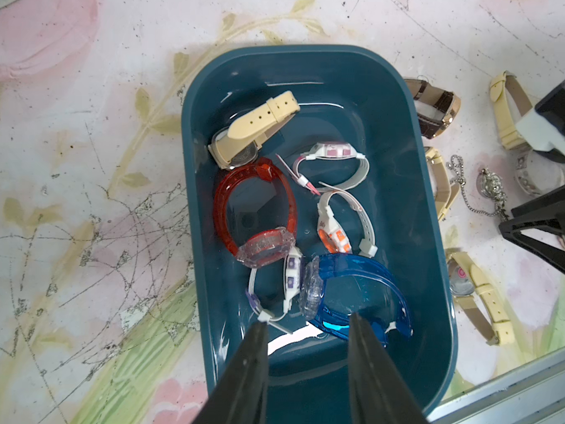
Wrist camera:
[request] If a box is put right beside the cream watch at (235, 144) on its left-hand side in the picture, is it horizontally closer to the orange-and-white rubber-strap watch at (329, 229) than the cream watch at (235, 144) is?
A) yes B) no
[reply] B
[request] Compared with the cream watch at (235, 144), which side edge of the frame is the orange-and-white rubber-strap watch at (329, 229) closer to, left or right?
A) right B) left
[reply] A
